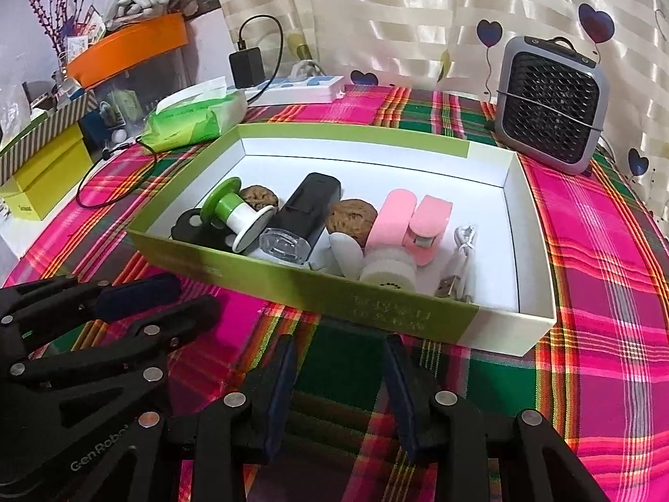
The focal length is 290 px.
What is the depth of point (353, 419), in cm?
11.2
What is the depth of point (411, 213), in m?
0.156
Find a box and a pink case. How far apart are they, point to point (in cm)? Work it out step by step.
Box: pixel (500, 260), depth ≈ 15.8 cm
Pink case: pixel (429, 222), depth ≈ 14.9 cm
Difference in the image plane ≈ 5.4 cm
Depth difference = 15.8 − 14.9 = 0.9 cm
Straight-line distance = √(difference in the image plane² + depth difference²) = √(5.4² + 0.9²) = 5.5 cm
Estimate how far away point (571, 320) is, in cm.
12.7
